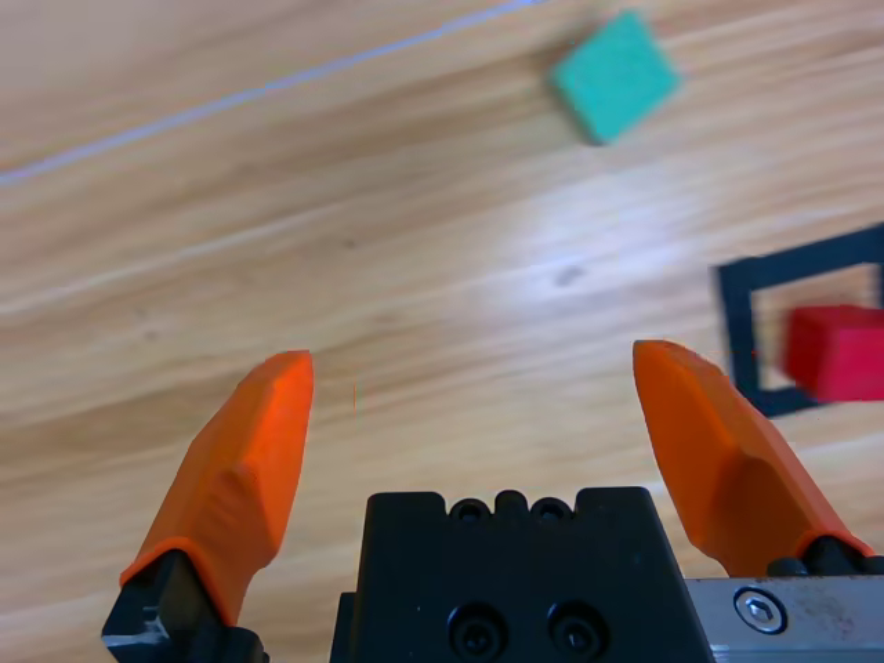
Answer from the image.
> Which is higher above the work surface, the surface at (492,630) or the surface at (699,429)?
It's the surface at (492,630).
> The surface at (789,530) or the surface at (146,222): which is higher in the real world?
It's the surface at (789,530).
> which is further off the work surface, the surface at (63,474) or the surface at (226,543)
The surface at (226,543) is higher.
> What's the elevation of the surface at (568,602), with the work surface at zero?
It's 25.5 centimetres up.
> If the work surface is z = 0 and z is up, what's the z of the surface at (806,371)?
It's 2.4 centimetres up.
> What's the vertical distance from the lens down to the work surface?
It's 30.6 centimetres up.
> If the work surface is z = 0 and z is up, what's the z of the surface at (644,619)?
It's 25.7 centimetres up.
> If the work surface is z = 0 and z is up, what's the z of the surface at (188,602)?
It's 24.8 centimetres up.
